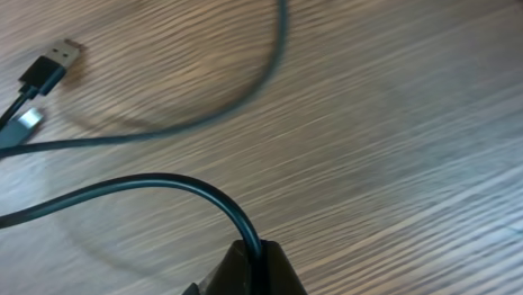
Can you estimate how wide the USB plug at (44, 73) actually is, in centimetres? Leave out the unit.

1.6

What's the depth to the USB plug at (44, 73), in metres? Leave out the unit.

0.184

